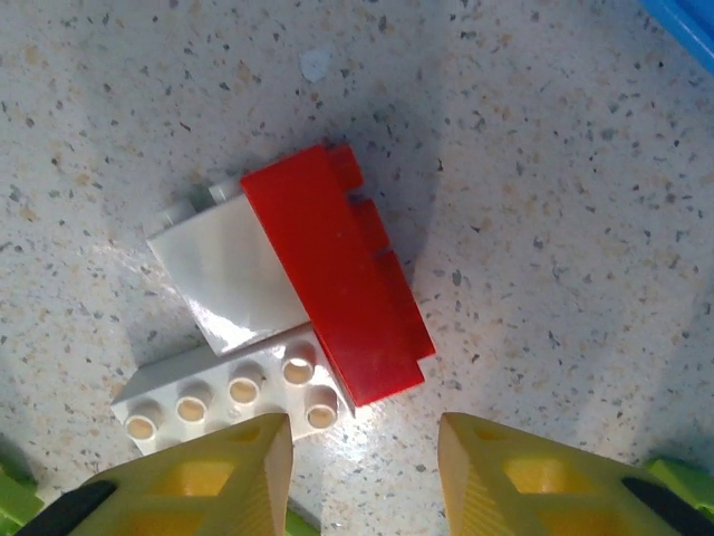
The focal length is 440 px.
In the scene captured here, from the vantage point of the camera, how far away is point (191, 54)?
0.111 meters

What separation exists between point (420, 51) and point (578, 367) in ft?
0.369

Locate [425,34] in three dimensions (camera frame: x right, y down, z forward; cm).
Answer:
(1.7, -6.1, 11.2)

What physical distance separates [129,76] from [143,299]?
0.063 m

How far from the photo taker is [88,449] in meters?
0.150

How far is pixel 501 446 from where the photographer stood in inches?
2.87

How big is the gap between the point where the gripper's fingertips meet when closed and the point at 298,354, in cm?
3.3

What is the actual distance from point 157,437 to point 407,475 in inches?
3.45

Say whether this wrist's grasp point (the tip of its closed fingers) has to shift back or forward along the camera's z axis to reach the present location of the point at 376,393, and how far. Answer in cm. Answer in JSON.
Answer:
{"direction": "forward", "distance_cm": 1.7}

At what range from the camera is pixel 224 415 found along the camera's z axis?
12.7 centimetres

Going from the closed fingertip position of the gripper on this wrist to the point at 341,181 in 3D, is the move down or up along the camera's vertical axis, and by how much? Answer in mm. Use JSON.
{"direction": "up", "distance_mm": 55}

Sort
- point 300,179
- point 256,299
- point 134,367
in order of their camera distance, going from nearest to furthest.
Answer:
point 300,179, point 256,299, point 134,367

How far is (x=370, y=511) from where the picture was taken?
0.165 m

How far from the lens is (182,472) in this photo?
0.070 meters

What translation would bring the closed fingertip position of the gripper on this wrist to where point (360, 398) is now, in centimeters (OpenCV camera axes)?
(-0.1, -0.3, 1.8)

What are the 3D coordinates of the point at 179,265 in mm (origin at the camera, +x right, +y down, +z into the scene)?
(-47, -2, 114)

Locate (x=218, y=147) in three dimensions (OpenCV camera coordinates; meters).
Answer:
(-0.038, -0.034, 0.119)

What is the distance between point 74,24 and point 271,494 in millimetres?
119

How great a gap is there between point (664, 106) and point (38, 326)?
7.69 inches

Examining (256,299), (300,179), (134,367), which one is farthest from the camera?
(134,367)

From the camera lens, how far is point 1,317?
133mm

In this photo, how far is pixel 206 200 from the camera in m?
0.124

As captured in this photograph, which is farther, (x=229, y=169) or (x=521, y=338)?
(x=521, y=338)

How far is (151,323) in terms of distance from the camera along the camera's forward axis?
0.136 m

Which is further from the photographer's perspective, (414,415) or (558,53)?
(414,415)

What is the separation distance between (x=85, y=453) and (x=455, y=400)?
0.130m
